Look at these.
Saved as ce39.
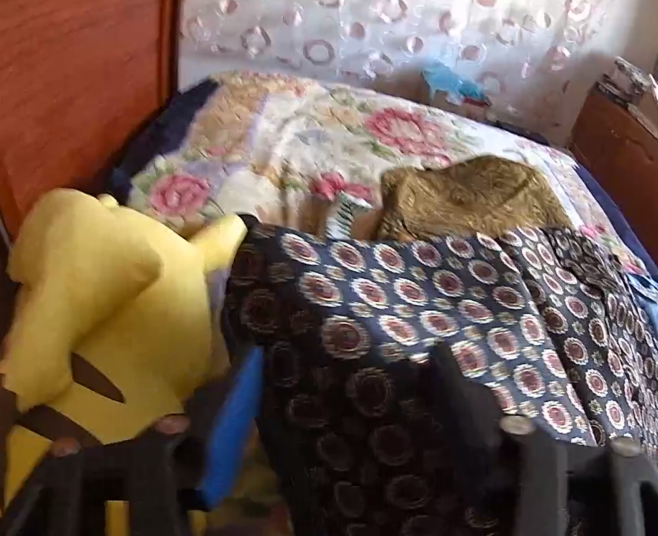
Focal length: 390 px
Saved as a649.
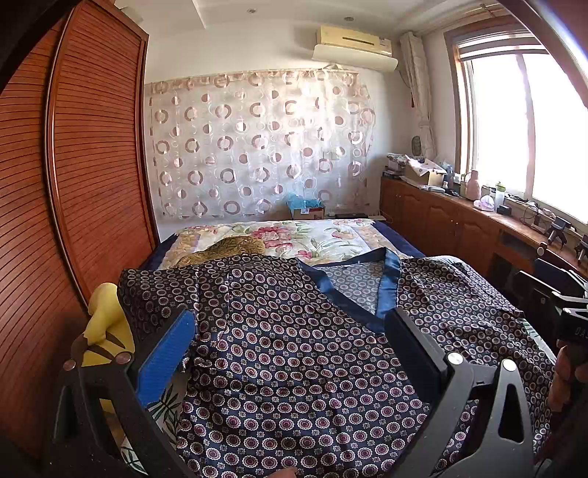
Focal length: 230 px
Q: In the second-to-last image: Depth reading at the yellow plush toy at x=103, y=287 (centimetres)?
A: Around 25.3 cm.
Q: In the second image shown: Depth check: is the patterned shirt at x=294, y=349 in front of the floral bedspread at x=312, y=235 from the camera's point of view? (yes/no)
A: Yes
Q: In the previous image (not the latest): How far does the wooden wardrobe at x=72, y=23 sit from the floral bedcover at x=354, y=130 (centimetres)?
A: It's about 72.4 cm.
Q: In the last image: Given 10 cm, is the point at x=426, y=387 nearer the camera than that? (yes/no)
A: Yes
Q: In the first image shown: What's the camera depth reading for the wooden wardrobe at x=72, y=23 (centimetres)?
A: 41.5 cm or so.
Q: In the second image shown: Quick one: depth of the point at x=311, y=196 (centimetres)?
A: The camera is 205.8 cm from the point at x=311, y=196.
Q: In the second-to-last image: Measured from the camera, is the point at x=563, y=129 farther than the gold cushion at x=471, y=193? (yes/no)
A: Yes
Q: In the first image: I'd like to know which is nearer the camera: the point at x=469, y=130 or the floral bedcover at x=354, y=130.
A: I'd say the floral bedcover at x=354, y=130.
